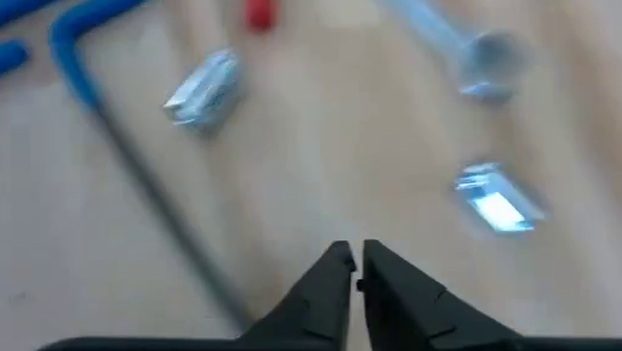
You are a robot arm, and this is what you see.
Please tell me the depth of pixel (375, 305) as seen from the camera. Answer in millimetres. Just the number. 86
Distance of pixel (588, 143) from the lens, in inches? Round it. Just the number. 6
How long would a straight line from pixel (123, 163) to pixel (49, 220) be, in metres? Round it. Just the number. 0.03
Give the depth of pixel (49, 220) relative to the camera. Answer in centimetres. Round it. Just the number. 14
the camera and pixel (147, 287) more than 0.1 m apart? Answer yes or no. yes
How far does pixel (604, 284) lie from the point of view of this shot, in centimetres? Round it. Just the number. 14
